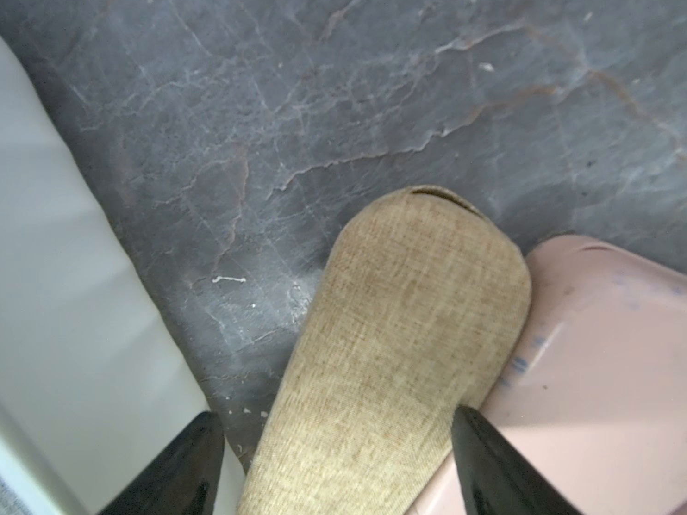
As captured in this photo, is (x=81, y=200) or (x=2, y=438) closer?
(x=2, y=438)

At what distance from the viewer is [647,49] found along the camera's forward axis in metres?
0.083

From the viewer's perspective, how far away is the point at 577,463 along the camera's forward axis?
0.098 m

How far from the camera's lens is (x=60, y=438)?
0.265 ft

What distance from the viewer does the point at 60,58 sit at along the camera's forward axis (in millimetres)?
107

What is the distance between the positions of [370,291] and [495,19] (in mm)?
79

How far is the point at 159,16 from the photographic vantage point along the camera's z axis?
0.098 m

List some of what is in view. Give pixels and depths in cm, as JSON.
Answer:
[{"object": "tan case", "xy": [398, 338], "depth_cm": 9.1}]

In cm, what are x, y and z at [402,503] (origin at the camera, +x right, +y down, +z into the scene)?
(2.1, 8.2, 11.4)

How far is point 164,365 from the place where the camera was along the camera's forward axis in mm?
128

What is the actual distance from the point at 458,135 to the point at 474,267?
4.1 cm

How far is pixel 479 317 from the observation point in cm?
8.5

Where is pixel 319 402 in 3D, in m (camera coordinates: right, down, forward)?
(-0.008, 0.044, 0.103)

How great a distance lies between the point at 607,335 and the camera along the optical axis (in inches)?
3.28

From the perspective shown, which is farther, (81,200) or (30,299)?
(81,200)

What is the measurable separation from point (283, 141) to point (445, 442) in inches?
4.21

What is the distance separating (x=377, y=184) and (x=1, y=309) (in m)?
0.108

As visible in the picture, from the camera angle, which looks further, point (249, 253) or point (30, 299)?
point (249, 253)
